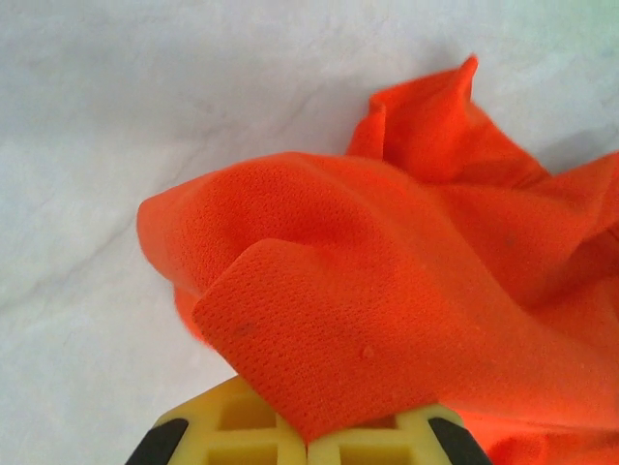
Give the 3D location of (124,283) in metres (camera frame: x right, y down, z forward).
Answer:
(-0.102, 0.028, 0.214)

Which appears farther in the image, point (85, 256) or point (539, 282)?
point (539, 282)

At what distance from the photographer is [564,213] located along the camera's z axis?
0.23m

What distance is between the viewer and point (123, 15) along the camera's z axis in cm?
20.6

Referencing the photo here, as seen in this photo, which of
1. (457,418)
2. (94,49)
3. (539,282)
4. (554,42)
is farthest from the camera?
(554,42)

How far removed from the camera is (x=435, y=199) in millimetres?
221

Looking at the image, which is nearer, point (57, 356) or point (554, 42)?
point (57, 356)

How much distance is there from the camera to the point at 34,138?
202 mm

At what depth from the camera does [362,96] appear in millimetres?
231

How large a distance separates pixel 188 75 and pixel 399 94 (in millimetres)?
126

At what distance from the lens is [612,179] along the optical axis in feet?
0.79

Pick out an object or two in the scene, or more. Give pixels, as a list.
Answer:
- orange-red cloth (387, 310)

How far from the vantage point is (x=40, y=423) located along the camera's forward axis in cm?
21.0

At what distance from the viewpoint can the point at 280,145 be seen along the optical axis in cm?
22.4

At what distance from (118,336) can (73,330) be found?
0.02 metres

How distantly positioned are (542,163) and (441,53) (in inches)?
3.97

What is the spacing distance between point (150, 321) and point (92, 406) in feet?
0.19

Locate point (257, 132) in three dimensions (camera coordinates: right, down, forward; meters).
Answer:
(-0.027, -0.059, 0.221)
